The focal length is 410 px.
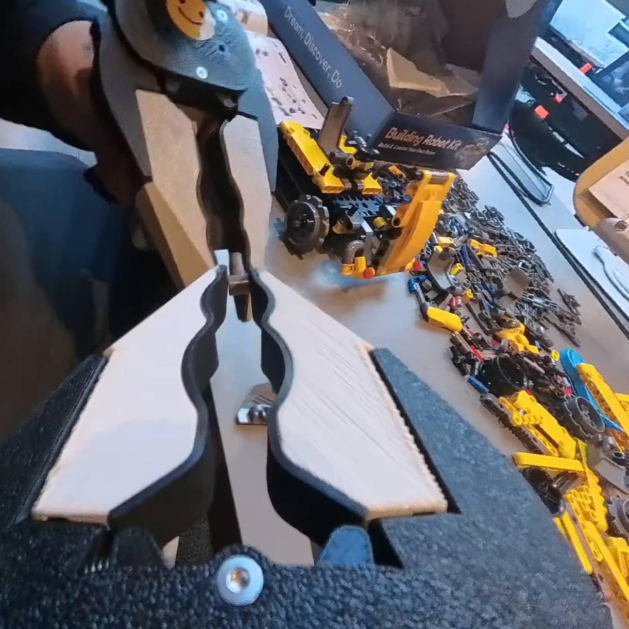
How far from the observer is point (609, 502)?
0.34 meters

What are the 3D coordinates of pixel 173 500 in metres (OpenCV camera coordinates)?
(-0.024, 0.031, 0.065)

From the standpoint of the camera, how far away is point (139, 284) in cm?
32.1

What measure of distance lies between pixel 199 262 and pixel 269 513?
119 millimetres

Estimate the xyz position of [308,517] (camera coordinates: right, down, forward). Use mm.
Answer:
(-2, 35, 72)

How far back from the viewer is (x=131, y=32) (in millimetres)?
160

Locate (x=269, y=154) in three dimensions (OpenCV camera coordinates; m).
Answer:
(-0.026, -0.082, 0.211)

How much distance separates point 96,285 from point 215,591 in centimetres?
29.3

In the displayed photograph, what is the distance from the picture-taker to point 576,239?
2.375 ft

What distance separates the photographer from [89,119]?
196 mm

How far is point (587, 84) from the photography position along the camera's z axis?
219.1cm

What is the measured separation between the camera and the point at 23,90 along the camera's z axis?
218 mm

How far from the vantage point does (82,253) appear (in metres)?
0.29

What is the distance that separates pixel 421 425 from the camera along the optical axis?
83 millimetres

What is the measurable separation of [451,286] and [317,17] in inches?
14.24
